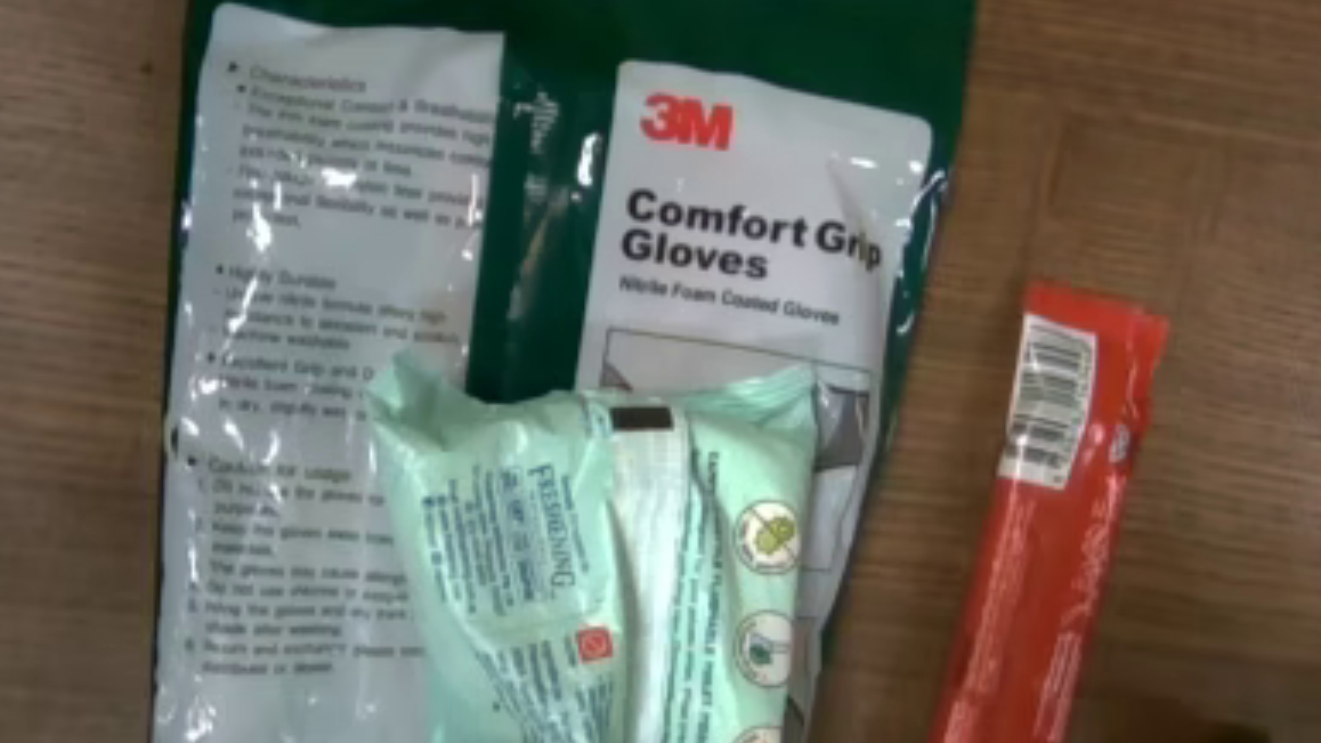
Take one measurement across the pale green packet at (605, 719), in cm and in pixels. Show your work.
True size ≈ 6.0 cm
Opposite edges: (432, 719), (781, 719)
Apparent size = 781 - 432 = 349 px
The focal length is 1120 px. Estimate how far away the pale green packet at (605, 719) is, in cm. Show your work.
Distance = focal length * true size / apparent size = 1120 * 6.0 / 349 = 19.3 cm
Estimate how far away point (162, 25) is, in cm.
20.0
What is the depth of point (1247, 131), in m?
0.23
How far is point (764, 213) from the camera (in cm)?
20.1
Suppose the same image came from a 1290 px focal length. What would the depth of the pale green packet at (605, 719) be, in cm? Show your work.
Distance = focal length * true size / apparent size = 1290 * 6.0 / 349 = 22.2 cm
